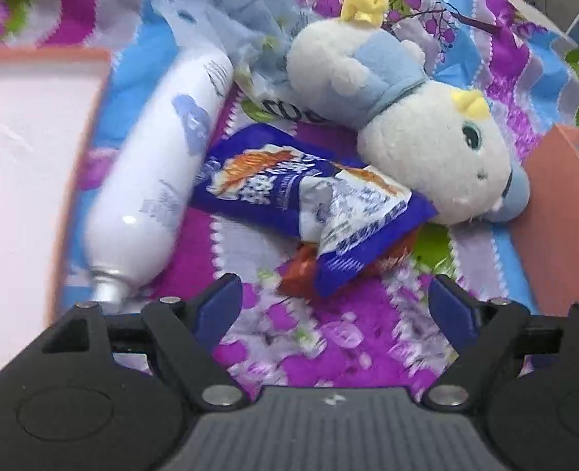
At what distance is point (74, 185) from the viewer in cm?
22.8

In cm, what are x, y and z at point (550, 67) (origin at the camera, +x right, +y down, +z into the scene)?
(46.4, -29.3, 52.2)

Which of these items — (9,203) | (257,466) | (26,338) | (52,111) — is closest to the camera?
(257,466)

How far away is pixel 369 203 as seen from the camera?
0.821ft

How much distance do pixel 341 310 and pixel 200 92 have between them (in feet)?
0.636

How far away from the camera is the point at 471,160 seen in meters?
0.264

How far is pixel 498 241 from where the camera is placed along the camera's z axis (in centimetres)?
34.1

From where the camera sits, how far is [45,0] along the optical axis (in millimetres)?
345

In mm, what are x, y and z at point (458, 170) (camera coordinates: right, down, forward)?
(125, -47, 263)

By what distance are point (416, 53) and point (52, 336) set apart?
1.203 ft

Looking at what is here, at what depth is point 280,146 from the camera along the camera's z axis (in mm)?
325

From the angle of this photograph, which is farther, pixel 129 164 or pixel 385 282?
pixel 385 282

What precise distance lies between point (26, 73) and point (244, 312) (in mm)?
318

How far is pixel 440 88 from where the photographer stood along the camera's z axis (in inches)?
10.87

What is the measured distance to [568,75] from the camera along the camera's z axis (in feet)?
1.749

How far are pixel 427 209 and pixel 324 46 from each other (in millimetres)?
155

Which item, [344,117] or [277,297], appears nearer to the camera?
[277,297]
